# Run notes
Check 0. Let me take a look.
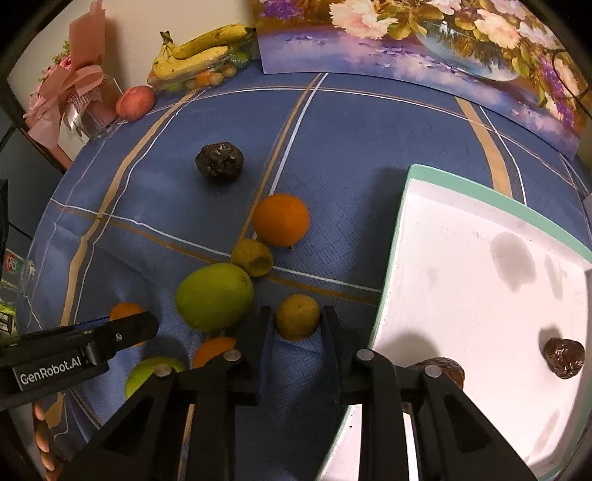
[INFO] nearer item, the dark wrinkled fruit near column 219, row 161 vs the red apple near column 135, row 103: The dark wrinkled fruit.
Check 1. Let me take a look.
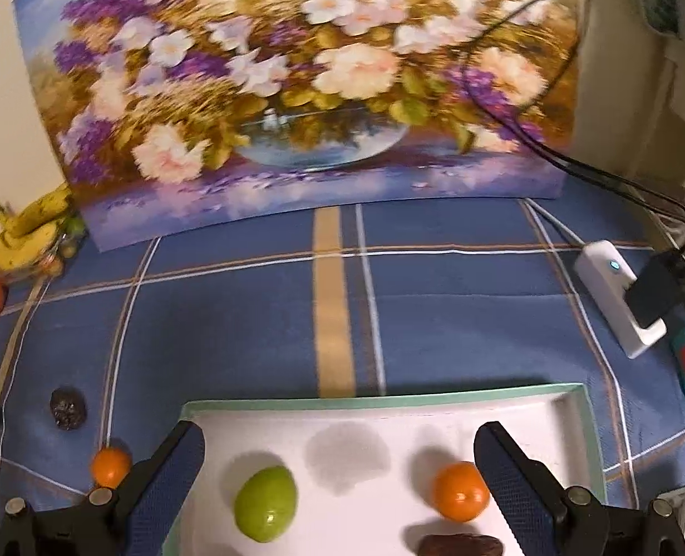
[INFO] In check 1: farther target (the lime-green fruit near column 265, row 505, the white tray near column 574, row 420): The white tray.
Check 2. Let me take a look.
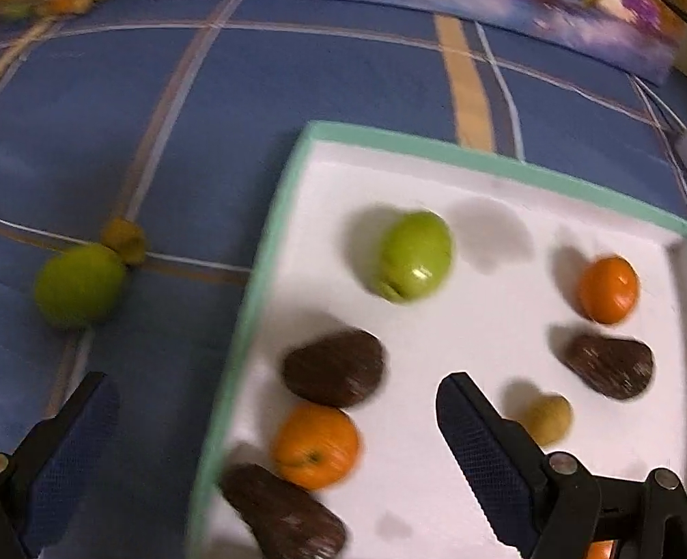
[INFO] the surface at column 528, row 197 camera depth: 24.1 centimetres.
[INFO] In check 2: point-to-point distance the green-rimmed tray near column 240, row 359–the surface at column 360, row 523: 9.2 centimetres.
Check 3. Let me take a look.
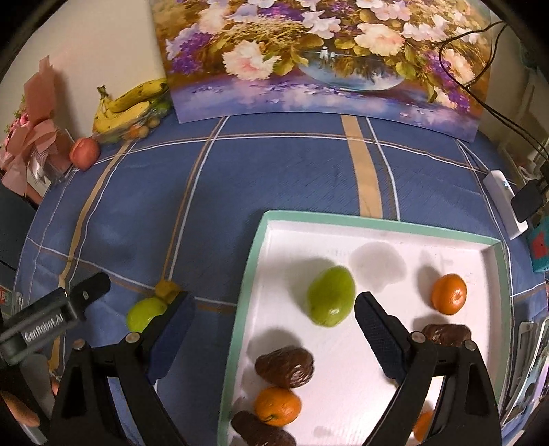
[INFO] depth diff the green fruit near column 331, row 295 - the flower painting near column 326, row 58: -7.7 centimetres.
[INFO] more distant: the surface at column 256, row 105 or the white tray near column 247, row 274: The surface at column 256, row 105.
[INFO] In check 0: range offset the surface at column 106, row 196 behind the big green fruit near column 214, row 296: 10.8 centimetres.
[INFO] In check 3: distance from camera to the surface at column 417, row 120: 26.2 centimetres.
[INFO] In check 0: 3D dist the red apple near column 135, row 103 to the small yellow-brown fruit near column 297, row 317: 46.1 centimetres.
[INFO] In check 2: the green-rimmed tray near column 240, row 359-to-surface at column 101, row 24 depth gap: 13.6 centimetres.
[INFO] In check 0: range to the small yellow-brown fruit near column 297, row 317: 11.0 centimetres.
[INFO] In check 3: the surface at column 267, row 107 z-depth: 30.2 centimetres.
